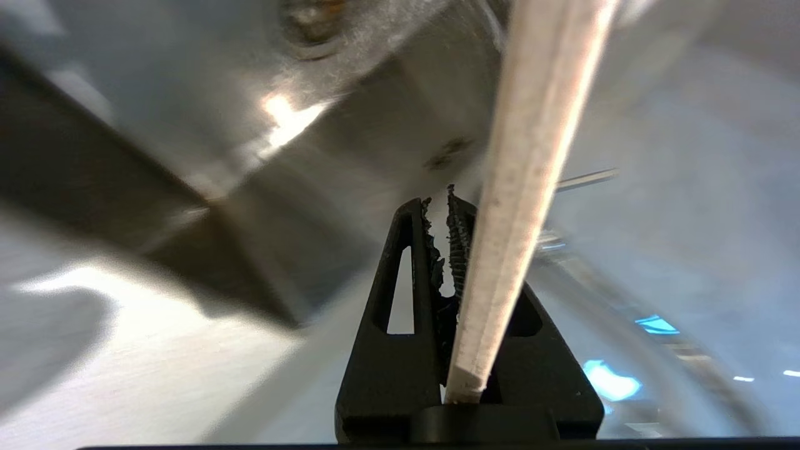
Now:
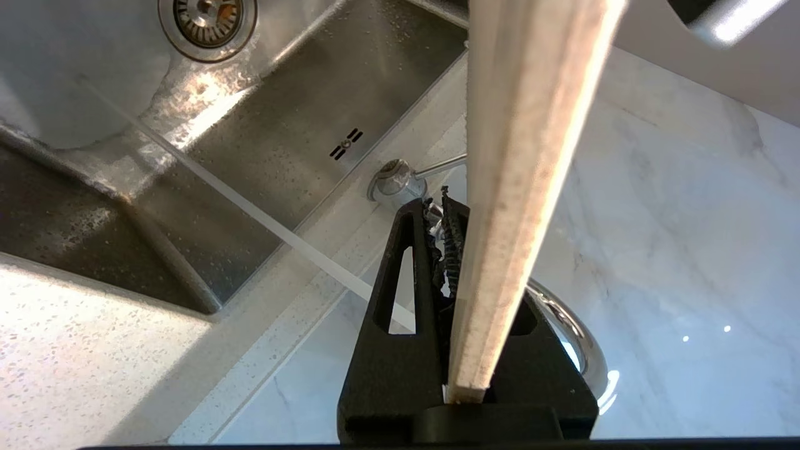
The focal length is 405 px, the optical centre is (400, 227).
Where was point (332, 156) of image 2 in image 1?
[426, 167]
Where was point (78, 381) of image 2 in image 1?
[171, 397]
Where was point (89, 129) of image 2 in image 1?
[188, 128]
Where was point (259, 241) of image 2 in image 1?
[348, 253]
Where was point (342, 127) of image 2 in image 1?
[438, 137]
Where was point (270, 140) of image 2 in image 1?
[362, 146]
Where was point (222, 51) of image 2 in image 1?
[320, 50]
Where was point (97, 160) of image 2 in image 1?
[191, 160]
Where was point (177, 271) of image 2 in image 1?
[262, 280]
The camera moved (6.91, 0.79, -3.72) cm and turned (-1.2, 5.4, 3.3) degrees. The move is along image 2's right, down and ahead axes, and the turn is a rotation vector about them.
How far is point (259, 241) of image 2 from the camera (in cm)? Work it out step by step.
Same point in image 1: (348, 253)
Lens distortion: small
Without the rotation = (348, 253) rotated by (1.2, -5.4, -3.3) degrees = (310, 249)
Parallax in x = 310 - 259 = 51 px
Pixels from centre = 310 - 400 = -90 px
Depth = (focal length * move right - pixels from centre * move ahead) / parallax = (405 * 6.91 - (-90) * (-3.72)) / 51 = (2798.55 - 334.8) / 51 = 2463.75 / 51 = 48.3 cm
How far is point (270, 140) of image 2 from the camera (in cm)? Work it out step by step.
Same point in image 1: (362, 146)
Lens distortion: small
Without the rotation = (362, 146) rotated by (1.2, -5.4, -3.3) degrees = (318, 139)
Parallax in x = 318 - 270 = 48 px
Pixels from centre = 318 - 400 = -82 px
Depth = (focal length * move right - pixels from centre * move ahead) / parallax = (405 * 6.91 - (-82) * (-3.72)) / 48 = (2798.55 - 305.04) / 48 = 2493.51 / 48 = 51.9 cm
